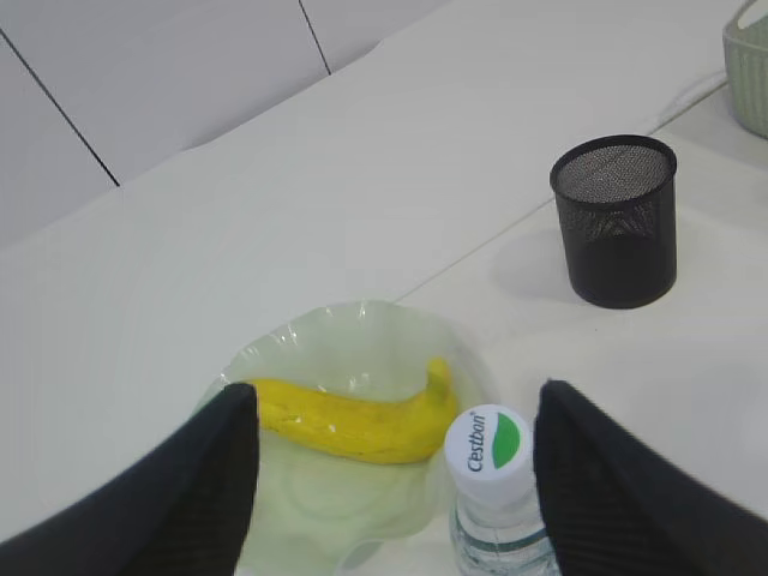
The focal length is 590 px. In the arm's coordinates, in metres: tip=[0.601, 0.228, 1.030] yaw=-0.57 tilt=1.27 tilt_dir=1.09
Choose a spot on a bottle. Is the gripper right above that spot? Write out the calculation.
Bottle: pixel (499, 539)
Going straight down, the gripper lands: below the image
Error right in the image ≈ 0.005 m
Error up in the image ≈ 0.033 m
Image right, in the arm's axes = (cos(yaw), sin(yaw)) = (cos(-0.57), sin(-0.57)) = (0.842, -0.540)
Image up, in the arm's axes = (-sin(yaw), cos(yaw)) = (0.540, 0.842)
Move = error right * image right + error up * image up = 0.005 * (0.842, -0.540) + 0.033 * (0.540, 0.842) = (0.022, 0.025) m
Target = tip + move = (0.601, 0.228) + (0.022, 0.025) = (0.623, 0.253) m
Length of the move = sqrt(0.022^2 + 0.025^2) = 0.033 m
Lined up (within 0.02 m)? 0.033 >= 0.02, so no
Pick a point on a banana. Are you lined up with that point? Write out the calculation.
Banana: pixel (379, 432)
Going straight down, the gripper lands: below the image
Error right in the image ≈ -0.074 m
Error up in the image ≈ 0.166 m
Image right, in the arm's axes = (cos(yaw), sin(yaw)) = (cos(-0.57), sin(-0.57)) = (0.842, -0.540)
Image up, in the arm's axes = (-sin(yaw), cos(yaw)) = (0.540, 0.842)
Move = error right * image right + error up * image up = -0.074 * (0.842, -0.540) + 0.166 * (0.540, 0.842) = (0.027, 0.180) m
Target = tip + move = (0.601, 0.228) + (0.027, 0.180) = (0.628, 0.408) m
Length of the move = sqrt(0.027^2 + 0.180^2) = 0.182 m
Lined up (within 0.02 m)? 0.182 >= 0.02, so no
